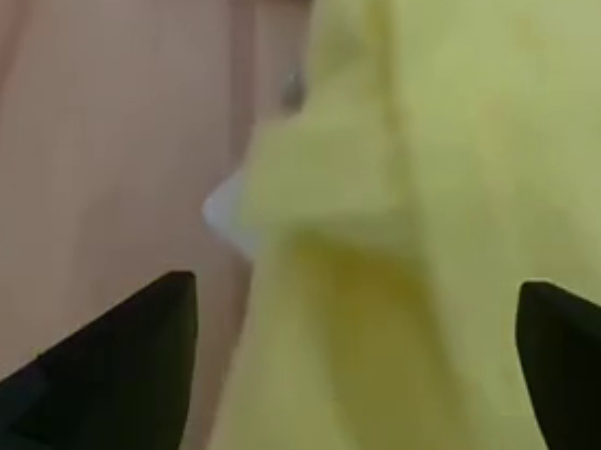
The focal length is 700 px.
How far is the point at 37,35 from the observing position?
0.185 meters

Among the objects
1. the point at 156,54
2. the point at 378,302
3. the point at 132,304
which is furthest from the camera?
the point at 156,54

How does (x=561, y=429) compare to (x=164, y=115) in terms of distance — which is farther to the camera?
(x=164, y=115)

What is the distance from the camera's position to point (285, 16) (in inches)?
8.32

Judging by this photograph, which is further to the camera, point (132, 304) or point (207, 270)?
point (207, 270)

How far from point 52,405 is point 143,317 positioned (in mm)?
23

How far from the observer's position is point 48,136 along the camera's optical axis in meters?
0.173

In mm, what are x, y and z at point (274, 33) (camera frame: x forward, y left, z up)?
(207, 8, 58)

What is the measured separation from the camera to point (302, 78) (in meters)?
0.203

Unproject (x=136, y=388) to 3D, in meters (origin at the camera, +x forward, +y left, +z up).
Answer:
(0.076, 0.018, -0.018)

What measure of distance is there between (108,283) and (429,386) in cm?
7.5

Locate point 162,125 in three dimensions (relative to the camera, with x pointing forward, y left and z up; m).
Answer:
(0.183, 0.037, 0.026)

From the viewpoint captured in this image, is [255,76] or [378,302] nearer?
[378,302]

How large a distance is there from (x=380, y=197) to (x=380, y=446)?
52 millimetres

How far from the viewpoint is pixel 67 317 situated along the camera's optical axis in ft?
0.511

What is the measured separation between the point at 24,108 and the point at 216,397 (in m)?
0.087

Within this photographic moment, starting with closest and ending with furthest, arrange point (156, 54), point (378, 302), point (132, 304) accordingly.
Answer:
point (132, 304) → point (378, 302) → point (156, 54)

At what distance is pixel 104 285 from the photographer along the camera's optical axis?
0.161 meters

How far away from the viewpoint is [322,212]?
14.7cm

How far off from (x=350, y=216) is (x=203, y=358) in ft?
0.158

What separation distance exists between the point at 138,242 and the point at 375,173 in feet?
0.202

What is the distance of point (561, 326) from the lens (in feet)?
0.302

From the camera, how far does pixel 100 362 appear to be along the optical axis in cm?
7.4
